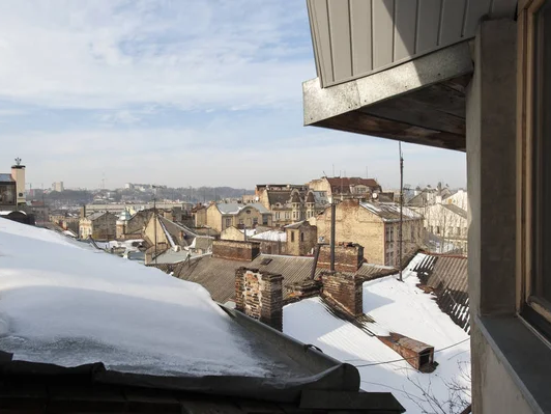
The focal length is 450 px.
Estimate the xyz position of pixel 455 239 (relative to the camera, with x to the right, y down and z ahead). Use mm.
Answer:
(16057, 2874, 40312)

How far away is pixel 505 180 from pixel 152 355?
79.3 inches

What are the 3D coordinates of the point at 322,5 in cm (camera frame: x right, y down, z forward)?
(30, -127, 283)

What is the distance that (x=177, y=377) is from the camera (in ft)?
6.68

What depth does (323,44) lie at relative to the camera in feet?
9.48

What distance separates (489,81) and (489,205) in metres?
0.56

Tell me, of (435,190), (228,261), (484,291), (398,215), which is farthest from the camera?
(435,190)

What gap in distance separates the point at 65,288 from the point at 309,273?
40.5 feet

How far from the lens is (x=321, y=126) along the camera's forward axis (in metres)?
3.17

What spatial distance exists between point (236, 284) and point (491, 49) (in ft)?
27.9

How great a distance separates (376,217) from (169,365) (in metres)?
27.1

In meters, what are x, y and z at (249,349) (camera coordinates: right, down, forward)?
(-0.19, 1.01, 3.18)

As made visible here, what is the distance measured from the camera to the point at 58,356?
7.11ft

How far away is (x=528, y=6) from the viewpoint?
191 cm

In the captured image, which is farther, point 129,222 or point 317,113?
point 129,222

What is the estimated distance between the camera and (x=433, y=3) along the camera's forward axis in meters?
2.33

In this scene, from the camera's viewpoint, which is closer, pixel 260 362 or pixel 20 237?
pixel 260 362

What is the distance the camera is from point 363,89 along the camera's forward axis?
274 cm

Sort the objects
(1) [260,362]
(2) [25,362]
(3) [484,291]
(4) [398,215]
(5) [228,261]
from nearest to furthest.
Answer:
(2) [25,362] < (3) [484,291] < (1) [260,362] < (5) [228,261] < (4) [398,215]

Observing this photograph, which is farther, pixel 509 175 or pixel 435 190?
pixel 435 190

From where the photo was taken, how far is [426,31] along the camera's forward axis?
242cm

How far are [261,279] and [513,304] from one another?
7.23 metres

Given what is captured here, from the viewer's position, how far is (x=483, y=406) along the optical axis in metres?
2.17
